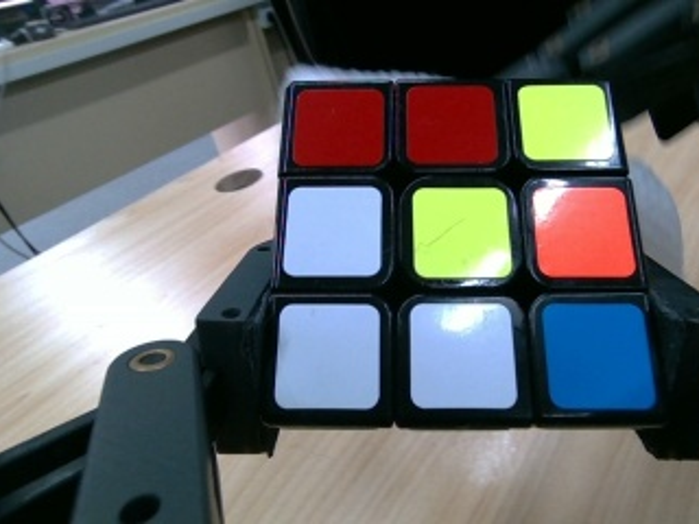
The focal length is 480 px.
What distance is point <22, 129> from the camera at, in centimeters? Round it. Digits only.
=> 136
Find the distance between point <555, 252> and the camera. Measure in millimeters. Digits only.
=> 76
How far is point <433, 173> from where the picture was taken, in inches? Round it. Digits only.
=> 3
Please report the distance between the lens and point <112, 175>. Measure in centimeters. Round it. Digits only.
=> 156
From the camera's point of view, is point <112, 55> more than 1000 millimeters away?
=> Yes
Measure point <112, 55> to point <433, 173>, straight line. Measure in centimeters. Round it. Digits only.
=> 169
